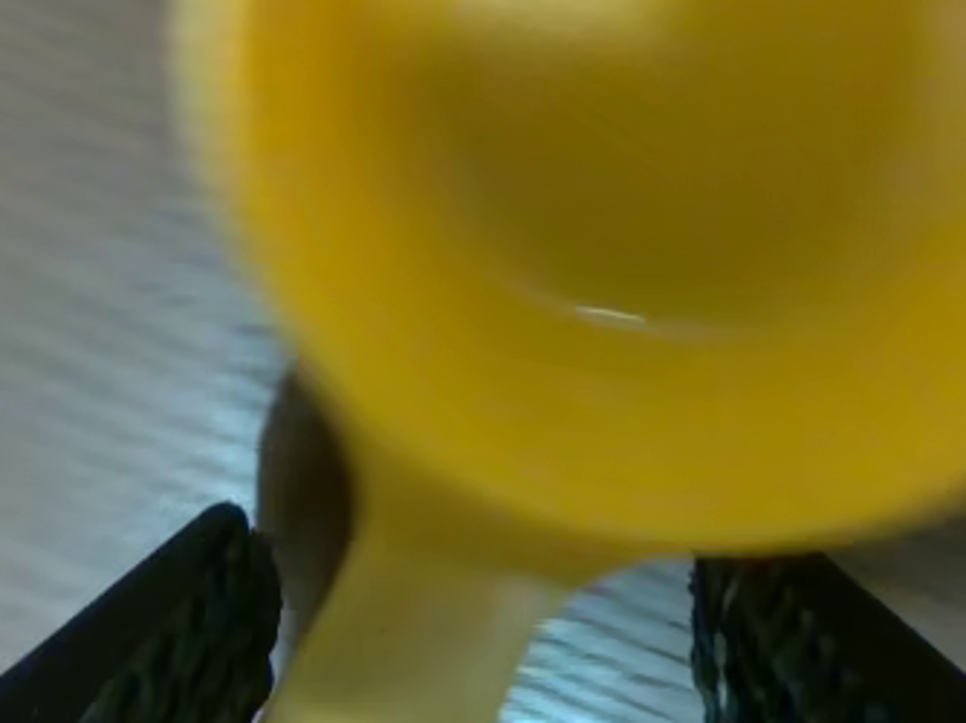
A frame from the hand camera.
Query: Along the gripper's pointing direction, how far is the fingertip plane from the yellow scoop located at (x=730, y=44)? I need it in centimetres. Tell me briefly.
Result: 1.3cm or so.
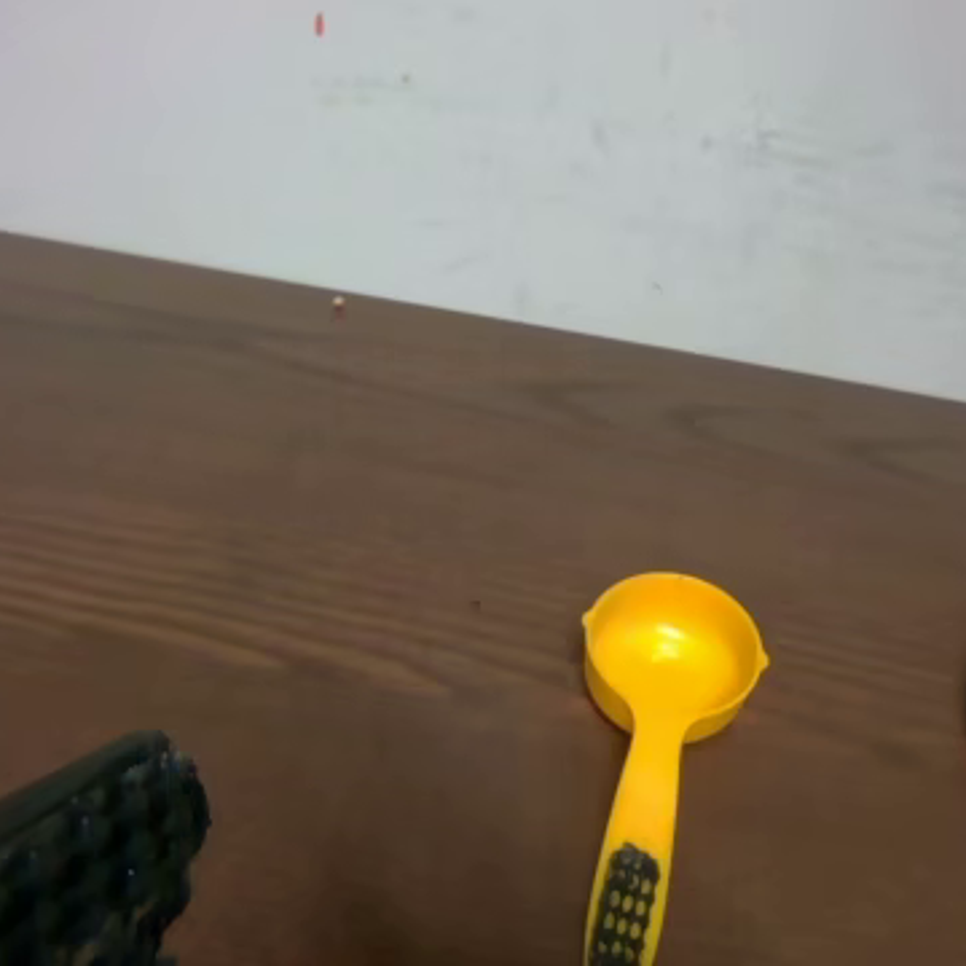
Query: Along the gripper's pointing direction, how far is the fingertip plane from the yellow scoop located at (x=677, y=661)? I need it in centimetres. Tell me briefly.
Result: 20.5cm or so.
